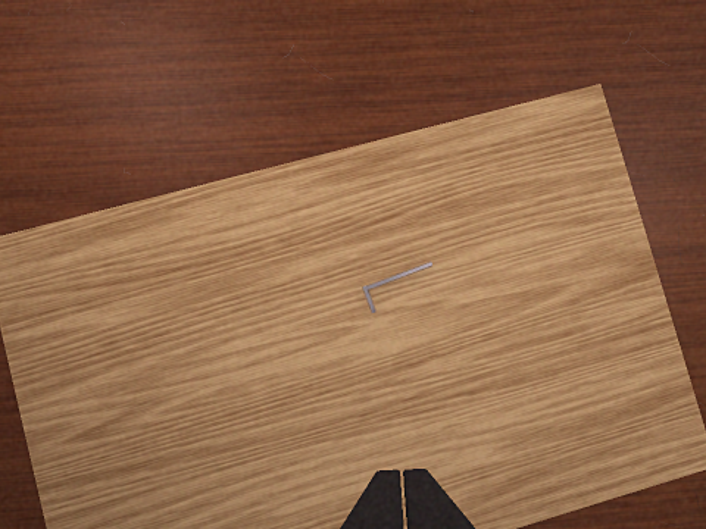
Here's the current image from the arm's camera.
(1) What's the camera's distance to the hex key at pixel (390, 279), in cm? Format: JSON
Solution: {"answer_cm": 39.4}
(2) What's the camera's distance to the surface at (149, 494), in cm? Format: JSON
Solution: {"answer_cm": 39.7}
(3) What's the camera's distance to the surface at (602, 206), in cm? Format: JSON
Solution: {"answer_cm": 39.5}
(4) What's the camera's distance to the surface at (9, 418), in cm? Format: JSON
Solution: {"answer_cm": 40.7}
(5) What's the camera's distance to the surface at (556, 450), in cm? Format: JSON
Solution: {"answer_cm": 38.4}
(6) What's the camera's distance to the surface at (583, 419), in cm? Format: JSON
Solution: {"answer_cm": 38.4}
